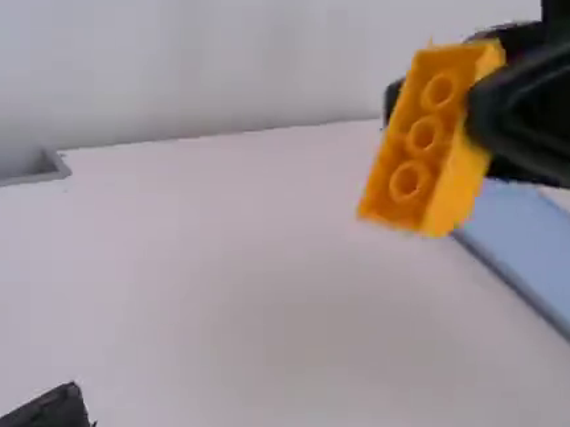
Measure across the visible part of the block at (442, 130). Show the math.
True span ~ 6.5 cm
Opposite edges: (406, 231), (475, 42)
Span in pixels = sqrt((475 - 406)**2 + (231 - 42)**2) = 201 px
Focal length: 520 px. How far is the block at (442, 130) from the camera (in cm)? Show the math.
Depth = focal length * true span / span in pixels = 520 * 6.5 / 201 = 16.8 cm
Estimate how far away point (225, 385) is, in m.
0.306
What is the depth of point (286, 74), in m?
0.558
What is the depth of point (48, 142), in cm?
41.1
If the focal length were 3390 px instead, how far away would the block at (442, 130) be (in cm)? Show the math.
Depth = focal length * true span / span in pixels = 3390 * 6.5 / 201 = 109.6 cm
